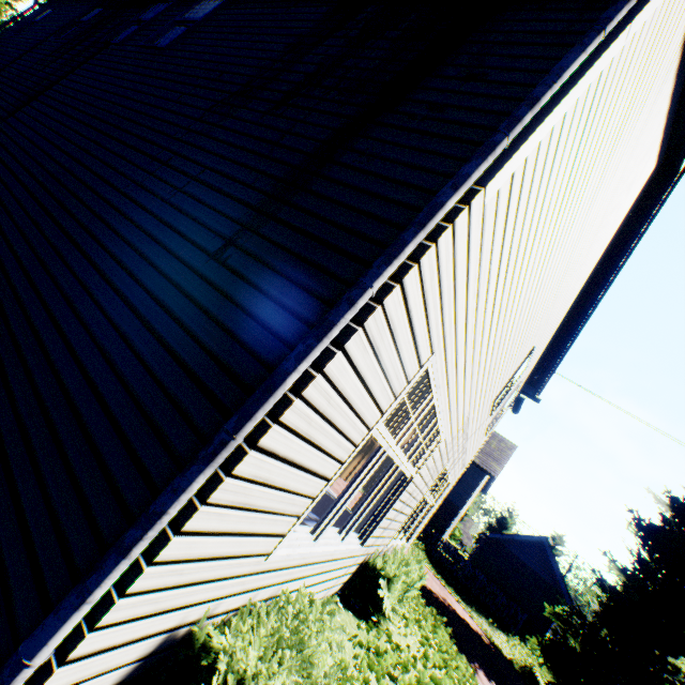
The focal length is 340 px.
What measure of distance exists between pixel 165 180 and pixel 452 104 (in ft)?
8.72

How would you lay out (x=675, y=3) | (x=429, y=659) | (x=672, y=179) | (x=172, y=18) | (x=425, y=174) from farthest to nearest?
(x=672, y=179)
(x=172, y=18)
(x=429, y=659)
(x=675, y=3)
(x=425, y=174)

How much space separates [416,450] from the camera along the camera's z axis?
4359 millimetres

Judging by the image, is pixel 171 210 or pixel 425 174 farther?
pixel 171 210

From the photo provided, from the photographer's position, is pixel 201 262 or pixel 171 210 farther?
pixel 171 210

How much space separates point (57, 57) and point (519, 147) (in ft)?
34.7

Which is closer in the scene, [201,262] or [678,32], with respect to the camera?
[201,262]

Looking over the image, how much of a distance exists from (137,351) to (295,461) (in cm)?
127

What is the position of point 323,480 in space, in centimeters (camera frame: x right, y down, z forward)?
(-14, 103, 257)

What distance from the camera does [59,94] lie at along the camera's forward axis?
6.01m

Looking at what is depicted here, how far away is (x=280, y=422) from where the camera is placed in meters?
1.75

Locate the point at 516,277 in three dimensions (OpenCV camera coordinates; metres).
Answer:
(1.87, -0.69, 3.67)

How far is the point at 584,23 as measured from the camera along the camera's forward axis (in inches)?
102

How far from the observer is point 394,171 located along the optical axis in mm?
2396

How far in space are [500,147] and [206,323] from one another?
2.12 meters

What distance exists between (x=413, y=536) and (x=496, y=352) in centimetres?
710

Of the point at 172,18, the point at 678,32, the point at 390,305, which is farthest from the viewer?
the point at 172,18

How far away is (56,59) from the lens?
24.7 ft

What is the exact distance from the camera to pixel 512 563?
75.7 feet

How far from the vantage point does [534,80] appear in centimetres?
244

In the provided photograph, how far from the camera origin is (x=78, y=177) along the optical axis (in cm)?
398

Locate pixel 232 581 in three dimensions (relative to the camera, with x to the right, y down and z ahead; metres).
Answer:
(-0.74, 1.61, 2.30)

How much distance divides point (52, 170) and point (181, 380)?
426 cm
